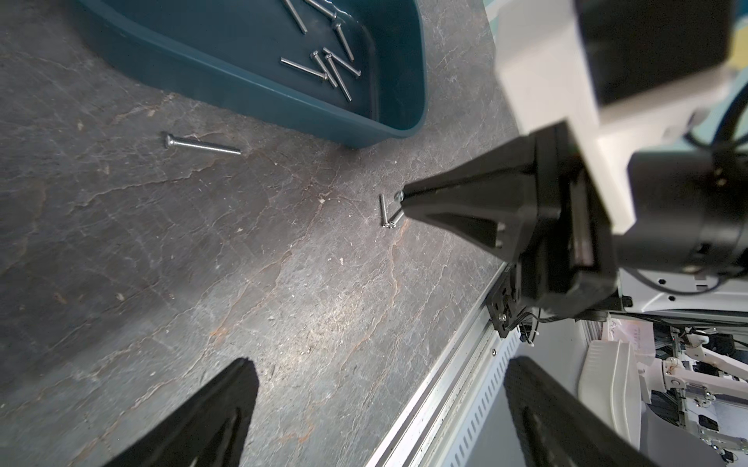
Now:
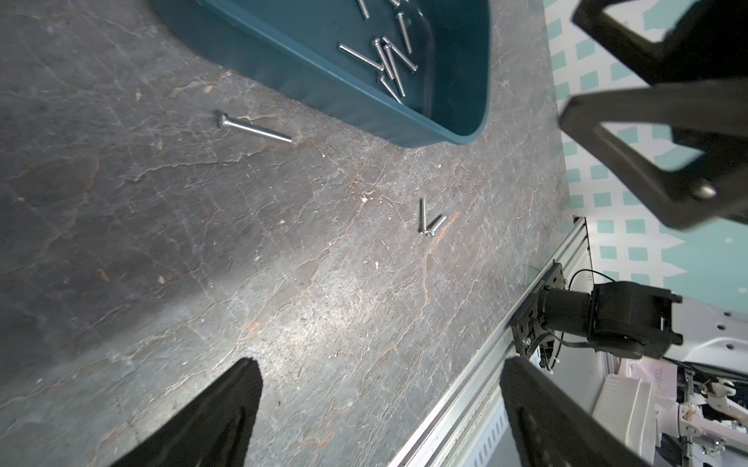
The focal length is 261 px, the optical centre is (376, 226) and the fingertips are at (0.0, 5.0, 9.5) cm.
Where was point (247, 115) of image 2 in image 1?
[194, 134]
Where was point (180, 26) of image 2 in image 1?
[115, 58]
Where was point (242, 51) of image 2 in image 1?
[179, 76]
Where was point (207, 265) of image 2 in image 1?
[167, 278]
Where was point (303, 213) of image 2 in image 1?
[261, 219]
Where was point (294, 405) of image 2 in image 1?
[270, 403]
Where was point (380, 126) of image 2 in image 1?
[328, 131]
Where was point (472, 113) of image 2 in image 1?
[414, 109]
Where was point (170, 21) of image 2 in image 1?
[105, 54]
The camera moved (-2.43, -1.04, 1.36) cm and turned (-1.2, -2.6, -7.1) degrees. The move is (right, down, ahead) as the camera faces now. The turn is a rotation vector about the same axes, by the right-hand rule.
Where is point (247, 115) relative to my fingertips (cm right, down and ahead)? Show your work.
Same point in image 1: (194, 134)
Lens distortion: small
Corrected for the turn = (194, 134) rotated by (1.2, 2.6, 7.1) degrees = (222, 110)
Shift in x = 222 - 247 = -25 px
Pixels from centre = 222 - 376 = -154 px
Depth = (focal length · move right - pixels from centre · move ahead) / shift = (261 · (-2.43) - (-154) · 1.36) / (-25) = (-634.23 - (-209.44)) / (-25) = -424.79 / (-25) = 17.0 cm
Right of the camera ≈ -8.4 cm
Down from the camera ≈ -6.8 cm
Offset = (right, down, depth) - fingertips = (-8.4, -6.8, 17.0) - (0.0, 5.0, 9.5) = (-8.4, -11.8, 7.5) cm
Is that point where the fingertips would close? no
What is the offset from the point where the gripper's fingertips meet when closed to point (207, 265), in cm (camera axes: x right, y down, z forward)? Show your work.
Same point in image 1: (167, 278)
Lens distortion: small
Corrected for the turn = (167, 278) rotated by (1.2, 2.6, 7.1) degrees = (182, 246)
Shift in x = 182 - 207 = -25 px
Pixels from centre = 182 - 376 = -194 px
Depth = (focal length · move right - pixels from centre · move ahead) / shift = (261 · (-2.43) - (-194) · 1.36) / (-25) = (-634.23 - (-263.84)) / (-25) = -370.39 / (-25) = 14.8 cm
Right of the camera = (x - centre x) · depth / focal length = (207 - 376) · 14.8 / 261 = -9.6 cm
Down from the camera = (y - centre y) · depth / focal length = (265 - 226) · 14.8 / 261 = 2.2 cm
Offset = (right, down, depth) - fingertips = (-9.6, 2.2, 14.8) - (0.0, 5.0, 9.5) = (-9.6, -2.8, 5.3) cm
Is that point where the fingertips would close? no
